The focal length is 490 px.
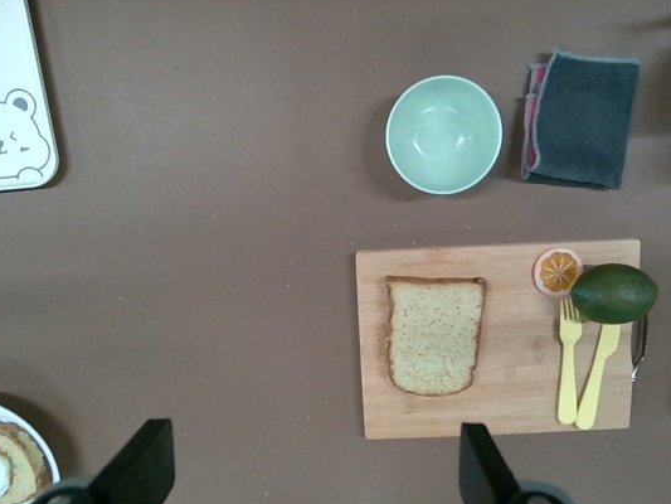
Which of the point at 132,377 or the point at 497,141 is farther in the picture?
the point at 132,377

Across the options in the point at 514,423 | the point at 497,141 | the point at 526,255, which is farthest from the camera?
the point at 514,423

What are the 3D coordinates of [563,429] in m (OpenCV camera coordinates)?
(0.284, 0.220, 0.591)

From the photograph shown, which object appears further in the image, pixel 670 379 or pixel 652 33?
pixel 670 379

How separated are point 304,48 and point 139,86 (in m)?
0.20

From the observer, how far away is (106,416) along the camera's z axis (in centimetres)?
63.7

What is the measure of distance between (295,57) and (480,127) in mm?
220

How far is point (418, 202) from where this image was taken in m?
0.57

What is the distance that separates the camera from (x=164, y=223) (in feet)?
1.94

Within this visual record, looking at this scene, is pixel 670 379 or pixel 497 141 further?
pixel 670 379

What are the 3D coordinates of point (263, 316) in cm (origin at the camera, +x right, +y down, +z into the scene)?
(-8.8, 8.0, 60.1)

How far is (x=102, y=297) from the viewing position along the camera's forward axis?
61.1 centimetres

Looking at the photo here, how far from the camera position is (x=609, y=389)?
57.4 centimetres

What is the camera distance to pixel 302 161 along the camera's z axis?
56.7 cm

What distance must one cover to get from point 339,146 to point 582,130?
267 millimetres

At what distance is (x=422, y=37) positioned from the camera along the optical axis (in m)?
0.54

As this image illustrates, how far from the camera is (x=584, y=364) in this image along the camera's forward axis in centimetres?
57.0

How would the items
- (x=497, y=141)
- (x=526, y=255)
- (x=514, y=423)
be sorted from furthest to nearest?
(x=514, y=423) → (x=526, y=255) → (x=497, y=141)

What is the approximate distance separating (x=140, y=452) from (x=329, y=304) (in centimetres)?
46.8

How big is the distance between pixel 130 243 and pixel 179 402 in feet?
0.69

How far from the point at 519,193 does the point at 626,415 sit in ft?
1.00

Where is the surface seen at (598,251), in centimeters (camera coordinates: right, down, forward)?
(30.4, -0.1, 54.8)

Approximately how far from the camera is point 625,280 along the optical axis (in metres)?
0.50
